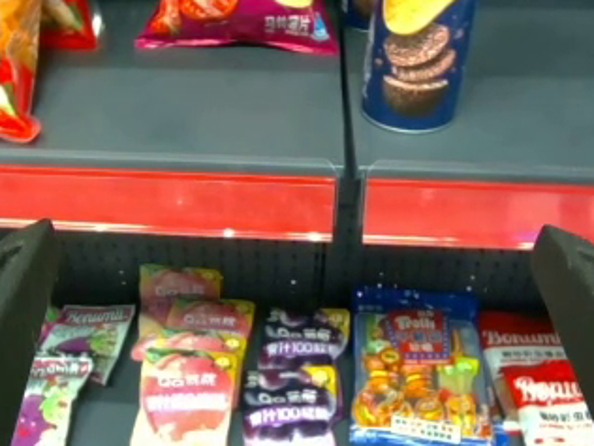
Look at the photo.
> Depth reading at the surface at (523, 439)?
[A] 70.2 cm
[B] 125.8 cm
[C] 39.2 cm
A
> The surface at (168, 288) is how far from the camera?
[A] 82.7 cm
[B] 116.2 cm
A
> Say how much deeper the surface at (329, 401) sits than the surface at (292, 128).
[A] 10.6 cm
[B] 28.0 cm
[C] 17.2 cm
B
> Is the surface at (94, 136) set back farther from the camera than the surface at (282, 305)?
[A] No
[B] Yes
A
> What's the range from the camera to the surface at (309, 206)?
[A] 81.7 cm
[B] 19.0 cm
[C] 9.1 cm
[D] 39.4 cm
D
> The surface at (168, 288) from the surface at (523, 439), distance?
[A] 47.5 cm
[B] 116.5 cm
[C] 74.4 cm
A
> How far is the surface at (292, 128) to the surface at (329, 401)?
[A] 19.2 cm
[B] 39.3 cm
B
